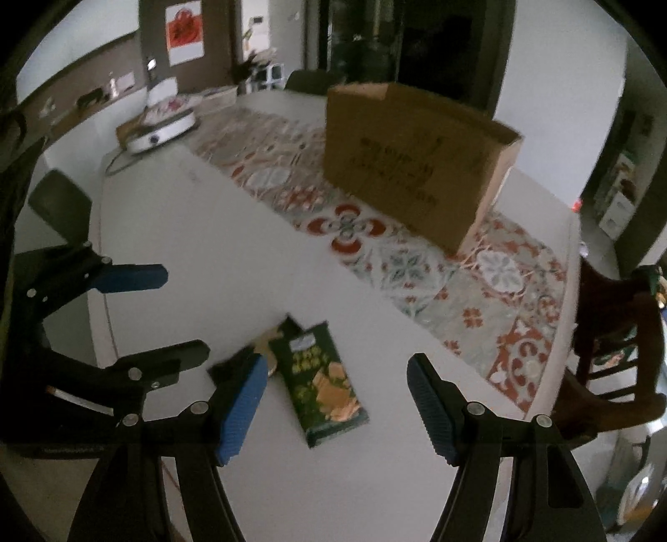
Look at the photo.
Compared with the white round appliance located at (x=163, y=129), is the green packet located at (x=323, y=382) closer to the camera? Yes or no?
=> Yes.
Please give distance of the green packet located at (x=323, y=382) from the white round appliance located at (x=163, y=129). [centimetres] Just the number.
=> 78.4
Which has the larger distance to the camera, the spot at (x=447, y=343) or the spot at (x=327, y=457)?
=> spot at (x=447, y=343)
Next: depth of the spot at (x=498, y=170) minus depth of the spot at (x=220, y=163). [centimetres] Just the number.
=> -23.7
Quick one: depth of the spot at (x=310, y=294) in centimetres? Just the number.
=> 25.3
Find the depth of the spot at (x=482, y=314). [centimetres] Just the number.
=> 24.3
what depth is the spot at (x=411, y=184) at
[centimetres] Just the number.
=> 27.1
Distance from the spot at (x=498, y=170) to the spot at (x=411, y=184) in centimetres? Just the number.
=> 10.4
